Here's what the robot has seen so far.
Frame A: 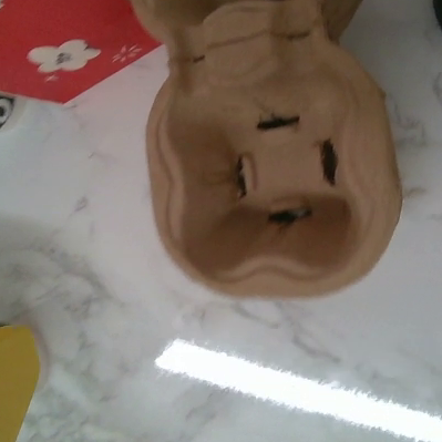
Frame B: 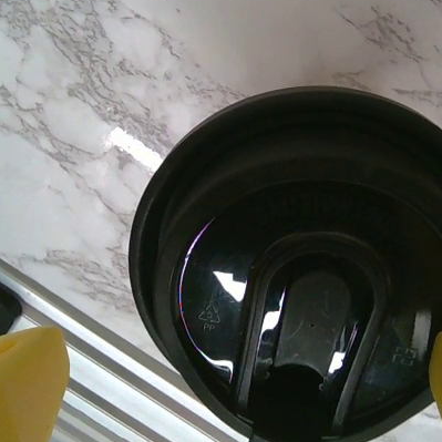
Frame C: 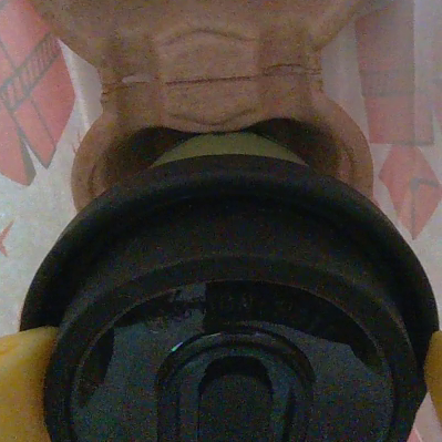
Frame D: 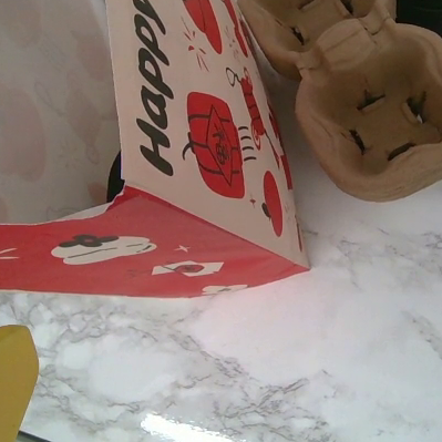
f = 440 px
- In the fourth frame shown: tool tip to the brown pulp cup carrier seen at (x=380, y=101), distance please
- 10.5 inches
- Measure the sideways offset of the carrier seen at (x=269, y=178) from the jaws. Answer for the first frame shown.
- 0.4 inches right
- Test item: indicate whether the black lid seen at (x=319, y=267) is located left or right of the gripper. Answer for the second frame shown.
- right
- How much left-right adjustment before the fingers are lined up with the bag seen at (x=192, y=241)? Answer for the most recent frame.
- 1.0 inches left
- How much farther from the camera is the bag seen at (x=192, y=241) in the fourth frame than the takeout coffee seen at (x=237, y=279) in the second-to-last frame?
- 4.2 inches
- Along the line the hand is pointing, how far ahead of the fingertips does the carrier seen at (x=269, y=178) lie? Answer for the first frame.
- 5.1 inches
